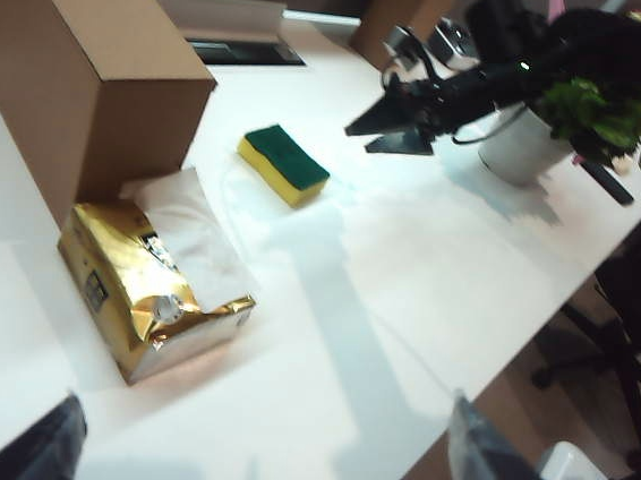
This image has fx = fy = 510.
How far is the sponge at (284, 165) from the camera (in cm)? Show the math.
True size: about 11.0 cm
Opposite edges: (251, 132), (314, 195)
Apparent size = sqrt((314 - 251)^2 + (195 - 132)^2) = 89 px
Distance from the camera = focal length * true size / apparent size = 510 * 11.0 / 89 = 63.0 cm
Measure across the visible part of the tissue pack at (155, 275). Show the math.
True size: about 13.7 cm
Opposite edges: (118, 202), (196, 353)
Apparent size = sqrt((196 - 118)^2 + (353 - 202)^2) = 170 px
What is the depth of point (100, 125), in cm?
36.3
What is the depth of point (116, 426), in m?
0.36
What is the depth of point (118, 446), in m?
0.35
